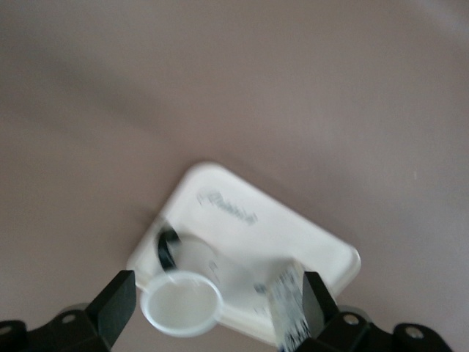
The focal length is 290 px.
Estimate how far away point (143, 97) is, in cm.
33.3
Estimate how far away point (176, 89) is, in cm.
33.4
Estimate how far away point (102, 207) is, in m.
0.376
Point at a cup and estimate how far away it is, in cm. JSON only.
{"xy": [179, 313], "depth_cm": 35.8}
